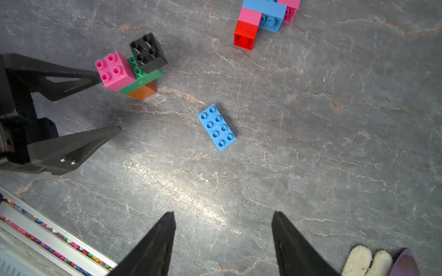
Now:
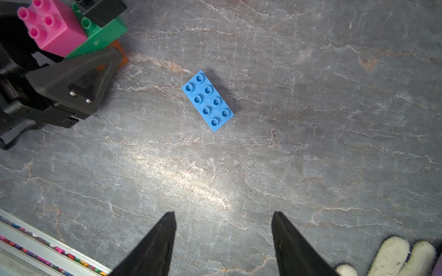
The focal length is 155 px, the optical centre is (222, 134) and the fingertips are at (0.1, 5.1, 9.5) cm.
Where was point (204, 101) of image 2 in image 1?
[214, 127]
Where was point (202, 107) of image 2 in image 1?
[212, 131]
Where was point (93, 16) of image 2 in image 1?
[144, 69]
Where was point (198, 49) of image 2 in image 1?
[211, 87]
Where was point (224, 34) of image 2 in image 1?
[231, 78]
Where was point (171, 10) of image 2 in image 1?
[193, 57]
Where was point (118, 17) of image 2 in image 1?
[160, 68]
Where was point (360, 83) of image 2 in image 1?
[331, 122]
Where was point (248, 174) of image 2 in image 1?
[244, 186]
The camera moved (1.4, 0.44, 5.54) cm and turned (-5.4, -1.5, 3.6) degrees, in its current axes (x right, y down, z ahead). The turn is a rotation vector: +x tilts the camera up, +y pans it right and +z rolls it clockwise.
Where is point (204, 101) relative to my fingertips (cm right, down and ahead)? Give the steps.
Match in image 1: (214, 127)
Lens distortion: small
Without the rotation = (214, 127) rotated by (5.4, 1.5, -3.6) degrees = (217, 113)
Shift in x = 217 − 204 = 13 px
Pixels from centre = 217 − 222 = -5 px
Depth = (focal length × move right − pixels from centre × move ahead) / shift = (155 × 1.4 − (-5) × 5.54) / 13 = (217 − (-27.7)) / 13 = 244.7 / 13 = 18.8 cm
Right of the camera ≈ -2.2 cm
Down from the camera ≈ -3.7 cm
From the fingertips = (right, down, depth) − fingertips = (-2.2, -3.7, 18.8) − (0.1, 5.1, 9.5) = (-2.3, -8.8, 9.3) cm
Would closing now pinch that exact spot? no
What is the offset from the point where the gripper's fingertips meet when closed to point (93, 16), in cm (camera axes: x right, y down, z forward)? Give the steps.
Match in image 1: (144, 69)
Lens distortion: small
Without the rotation = (144, 69) rotated by (5.4, 1.5, -3.6) degrees = (141, 57)
Shift in x = 141 − 93 = 48 px
Pixels from centre = 141 − 222 = -81 px
Depth = (focal length × move right − pixels from centre × move ahead) / shift = (155 × 1.4 − (-81) × 5.54) / 48 = (217 − (-448.74)) / 48 = 665.74 / 48 = 13.9 cm
Right of the camera ≈ -11.7 cm
Down from the camera ≈ -9.8 cm
From the fingertips = (right, down, depth) − fingertips = (-11.7, -9.8, 13.9) − (0.1, 5.1, 9.5) = (-11.8, -14.9, 4.4) cm
Would closing now pinch that exact spot? no
